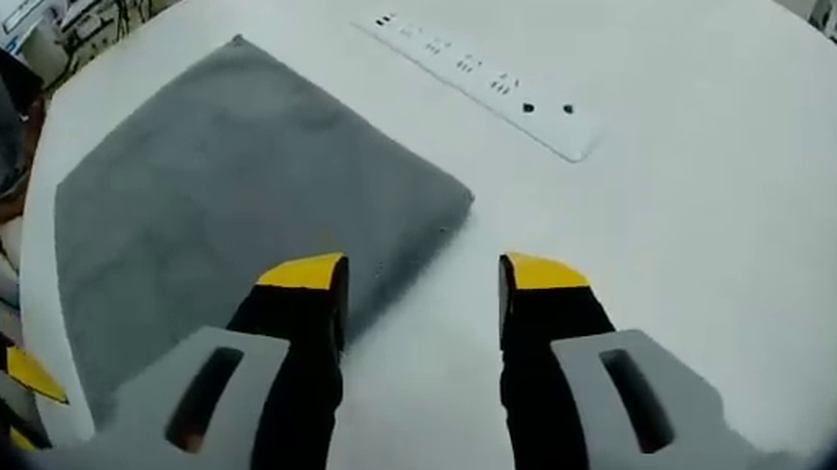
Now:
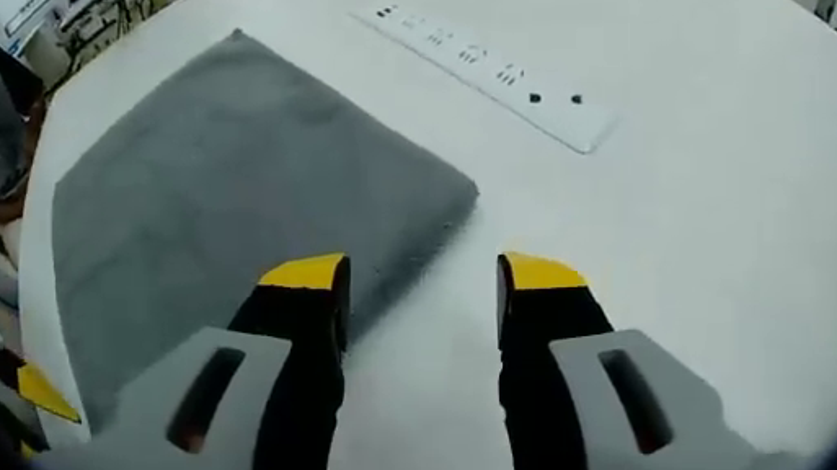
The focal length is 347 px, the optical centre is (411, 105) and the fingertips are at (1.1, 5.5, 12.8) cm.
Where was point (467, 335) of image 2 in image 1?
[463, 336]
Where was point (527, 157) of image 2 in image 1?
[521, 165]
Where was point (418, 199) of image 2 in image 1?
[416, 205]
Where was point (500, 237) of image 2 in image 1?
[496, 241]
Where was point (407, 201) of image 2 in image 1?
[405, 207]
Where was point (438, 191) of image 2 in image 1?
[435, 198]
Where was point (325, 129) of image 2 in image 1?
[326, 136]
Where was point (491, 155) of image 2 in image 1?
[487, 163]
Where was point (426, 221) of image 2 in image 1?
[424, 224]
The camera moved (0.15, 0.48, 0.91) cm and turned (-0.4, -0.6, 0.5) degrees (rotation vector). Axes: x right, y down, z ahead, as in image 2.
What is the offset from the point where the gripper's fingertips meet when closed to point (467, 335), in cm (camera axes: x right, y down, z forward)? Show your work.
Same point in image 1: (463, 336)
Lens distortion: too large to triangulate
Estimated depth ≈ 15.0 cm
Right of the camera ≈ 2.9 cm
Down from the camera ≈ 12.0 cm
Offset = (right, down, depth) - fingertips = (2.9, 12.0, 15.0) - (1.1, 5.5, 12.8) = (1.8, 6.5, 2.2) cm
Would the fingertips close on that exact spot? no
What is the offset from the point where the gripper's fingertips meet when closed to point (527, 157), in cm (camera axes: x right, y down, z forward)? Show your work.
Same point in image 1: (521, 165)
Lens distortion: small
Corrected for the turn = (521, 165) rotated by (0.4, 0.6, -0.5) degrees = (525, 162)
Shift in y = 162 - 157 = 5 px, too small to triangulate
Estimated depth ≈ 22.5 cm
Right of the camera ≈ 7.9 cm
Down from the camera ≈ 3.5 cm
Offset = (right, down, depth) - fingertips = (7.9, 3.5, 22.5) - (1.1, 5.5, 12.8) = (6.8, -2.0, 9.7) cm
Would the fingertips close on that exact spot? no
